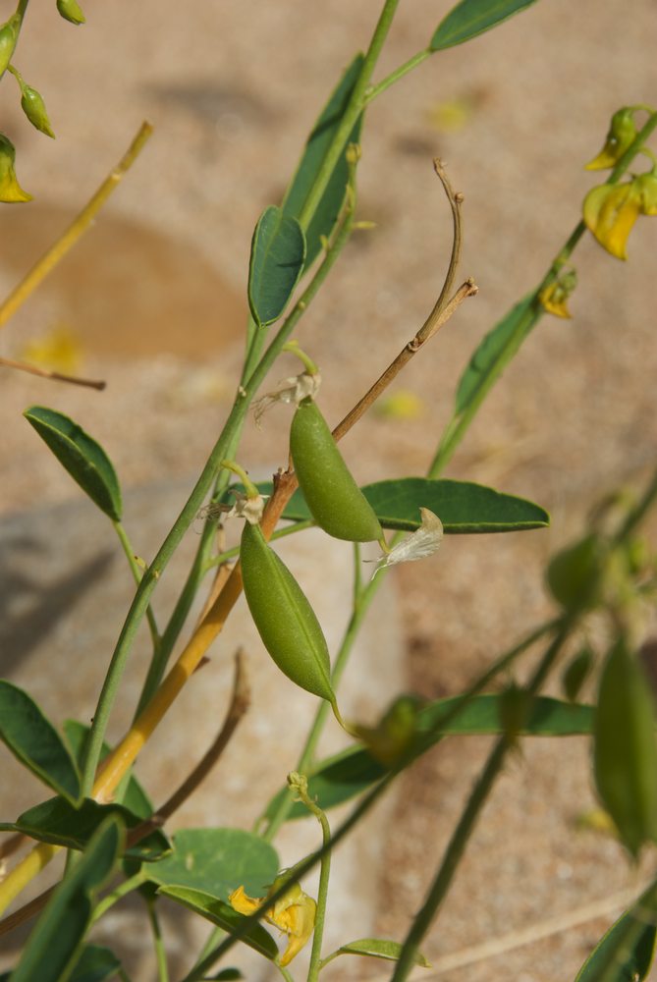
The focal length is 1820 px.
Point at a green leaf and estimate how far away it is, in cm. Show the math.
Location: (429, 727)
Opposite edges: (267, 806), (591, 706)
Size in the image = sqrt((591 - 267)^2 + (806 - 706)^2) = 339 px
Actual size: about 5.8 cm
Depth = focal length * actual size / size in the image = 1820 * 5.8 / 339 = 31.1 cm
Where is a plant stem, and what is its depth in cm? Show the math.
Location: (137, 579)
Opposite edges: (118, 521), (156, 654)
Size in the image = sqrt((156 - 118)^2 + (654 - 521)^2) = 138 px
Actual size: about 2.2 cm
Depth = focal length * actual size / size in the image = 1820 * 2.2 / 138 = 29.0 cm
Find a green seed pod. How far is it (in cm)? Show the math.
Location: (285, 617)
Opposite edges: (244, 528), (334, 707)
Size in the image = sqrt((334 - 244)^2 + (707 - 528)^2) = 200 px
Actual size: about 2.7 cm
Depth = focal length * actual size / size in the image = 1820 * 2.7 / 200 = 24.6 cm
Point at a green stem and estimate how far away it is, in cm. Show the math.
Location: (195, 504)
Opposite edges: (85, 791), (349, 209)
Size in the image = sqrt((349 - 85)^2 + (791 - 209)^2) = 639 px
Actual size: about 8.9 cm
Depth = focal length * actual size / size in the image = 1820 * 8.9 / 639 = 25.3 cm
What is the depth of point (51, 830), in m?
0.265
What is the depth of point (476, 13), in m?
0.303
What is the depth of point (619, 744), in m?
0.194
